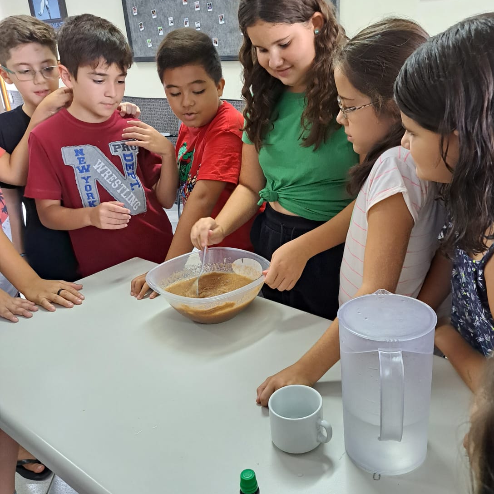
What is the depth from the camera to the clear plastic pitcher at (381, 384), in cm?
63.7
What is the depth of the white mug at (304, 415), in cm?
68.4
